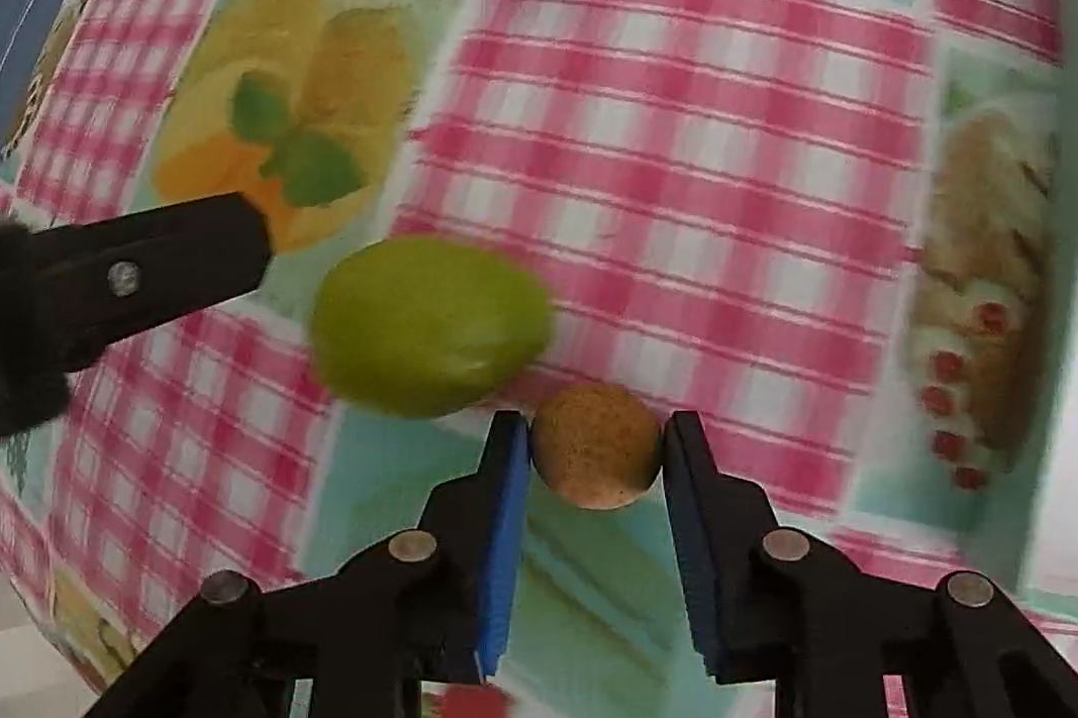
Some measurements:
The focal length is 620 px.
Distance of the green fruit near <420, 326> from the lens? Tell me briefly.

The green fruit near <420, 326> appears at a camera distance of 0.116 metres.

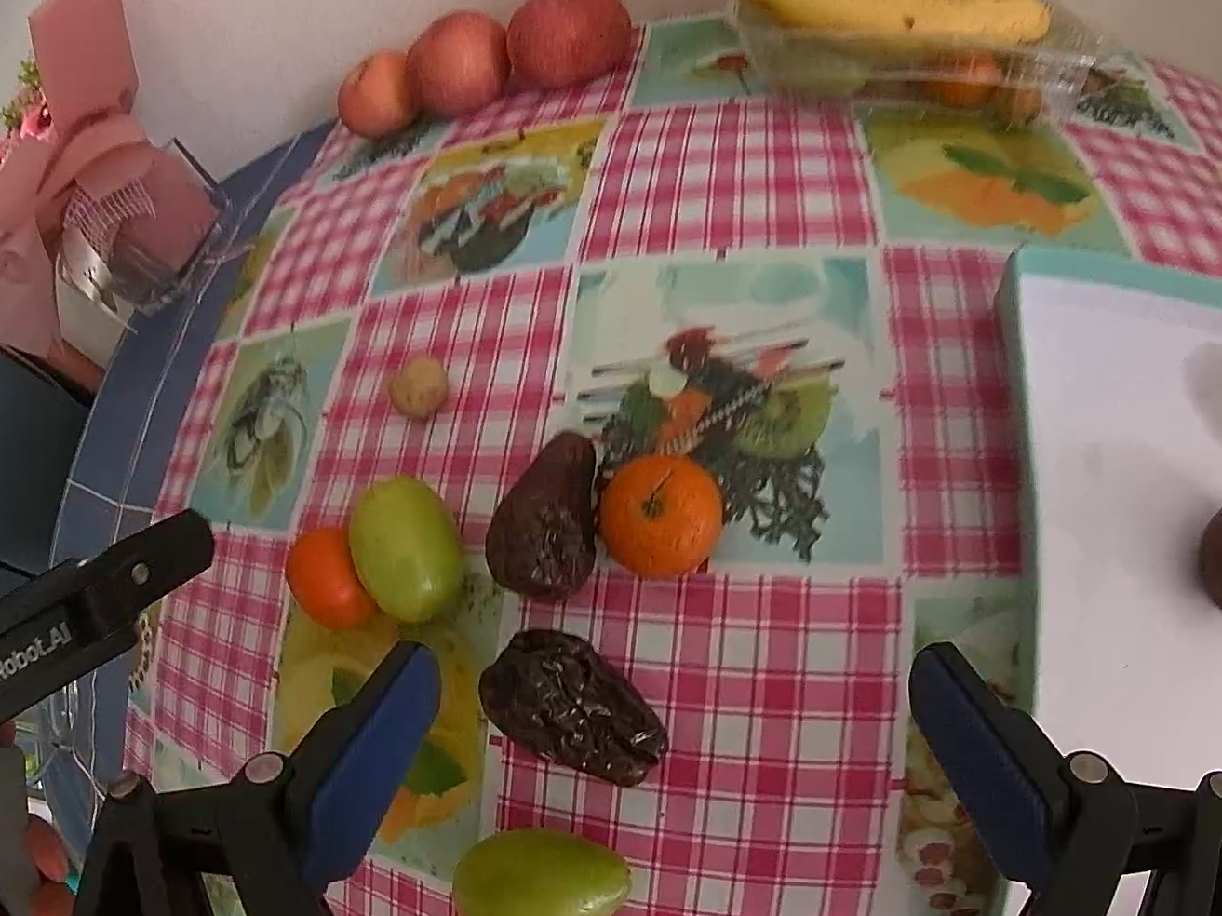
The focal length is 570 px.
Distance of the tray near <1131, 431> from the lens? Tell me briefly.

The tray near <1131, 431> appears at a camera distance of 0.150 metres.

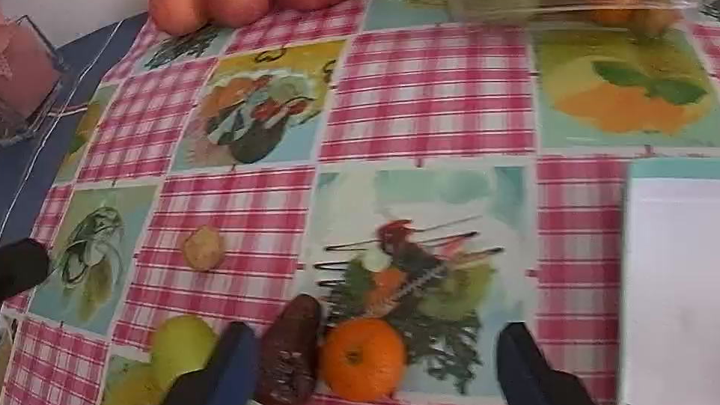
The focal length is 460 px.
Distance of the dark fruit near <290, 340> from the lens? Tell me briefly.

The dark fruit near <290, 340> appears at a camera distance of 0.195 metres.

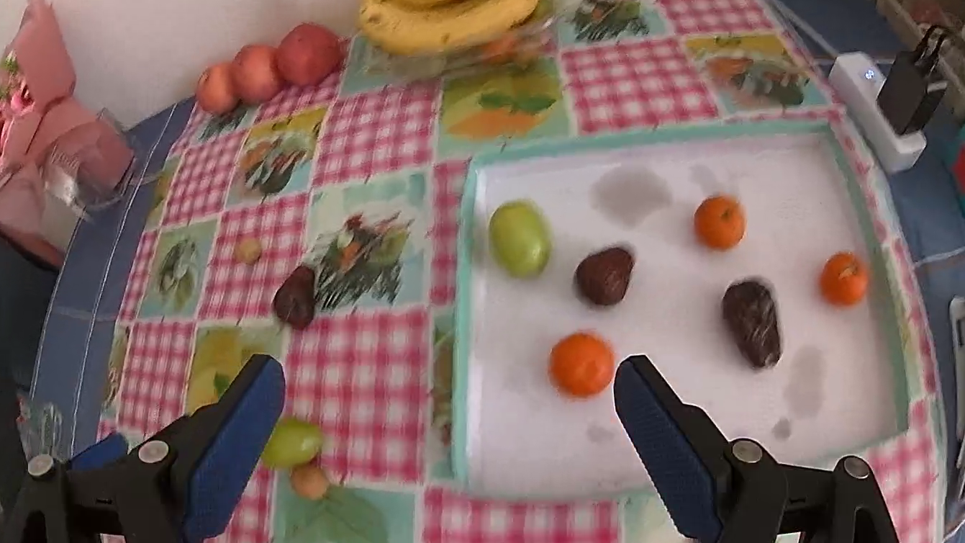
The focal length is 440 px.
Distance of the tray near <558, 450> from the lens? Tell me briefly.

The tray near <558, 450> appears at a camera distance of 0.239 metres.

